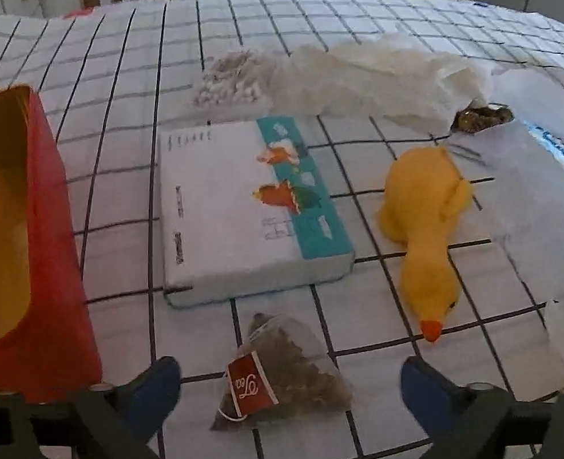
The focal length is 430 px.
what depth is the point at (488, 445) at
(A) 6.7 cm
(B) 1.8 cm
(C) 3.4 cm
A
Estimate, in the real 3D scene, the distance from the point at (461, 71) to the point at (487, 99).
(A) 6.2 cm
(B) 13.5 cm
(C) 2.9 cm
C
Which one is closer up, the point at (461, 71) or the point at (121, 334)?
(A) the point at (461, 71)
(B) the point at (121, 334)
B
